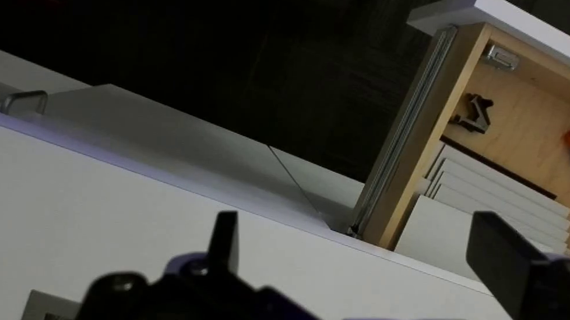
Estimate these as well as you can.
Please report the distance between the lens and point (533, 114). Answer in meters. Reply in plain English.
Point (533, 114) appears at a camera distance of 0.585 m.
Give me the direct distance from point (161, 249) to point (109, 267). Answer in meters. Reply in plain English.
The estimated distance from point (109, 267) to point (161, 249) is 0.048 m.
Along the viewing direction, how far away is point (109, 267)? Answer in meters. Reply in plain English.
Point (109, 267) sits 0.371 m from the camera.
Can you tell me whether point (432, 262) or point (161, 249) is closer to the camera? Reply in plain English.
Of point (161, 249) and point (432, 262), the one nearer the lens is point (161, 249).
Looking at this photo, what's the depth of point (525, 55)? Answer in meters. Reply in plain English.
The range from the camera to point (525, 55) is 0.490 m.
